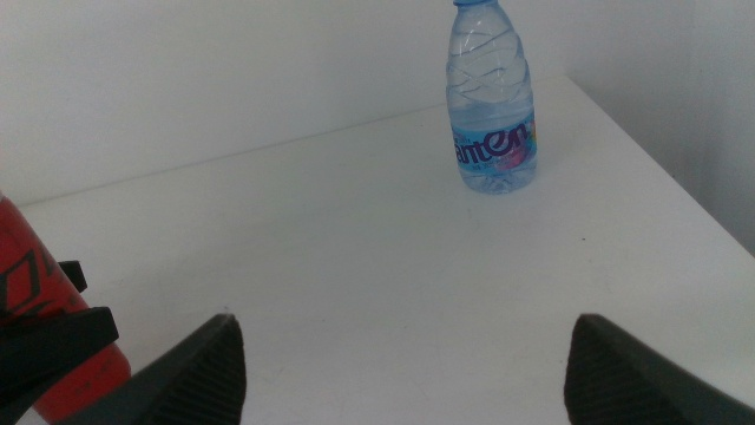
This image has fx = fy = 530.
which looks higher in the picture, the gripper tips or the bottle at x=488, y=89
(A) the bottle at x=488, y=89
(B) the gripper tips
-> (A)
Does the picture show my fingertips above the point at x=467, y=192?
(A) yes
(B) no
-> (B)
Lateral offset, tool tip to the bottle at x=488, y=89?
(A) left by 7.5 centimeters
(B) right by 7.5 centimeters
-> (B)
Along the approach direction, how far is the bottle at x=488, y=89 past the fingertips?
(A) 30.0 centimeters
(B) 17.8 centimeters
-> (A)
